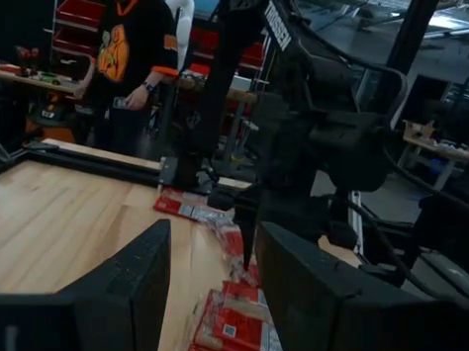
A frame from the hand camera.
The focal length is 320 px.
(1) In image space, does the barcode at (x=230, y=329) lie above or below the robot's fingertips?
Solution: below
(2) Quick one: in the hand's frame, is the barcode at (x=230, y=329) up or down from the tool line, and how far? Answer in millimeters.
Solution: down 204 millimeters
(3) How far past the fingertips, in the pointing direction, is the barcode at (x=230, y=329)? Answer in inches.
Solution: 6.5 inches
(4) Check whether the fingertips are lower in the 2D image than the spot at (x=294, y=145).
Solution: yes
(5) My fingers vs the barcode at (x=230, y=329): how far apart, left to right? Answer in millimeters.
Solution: right 32 millimeters
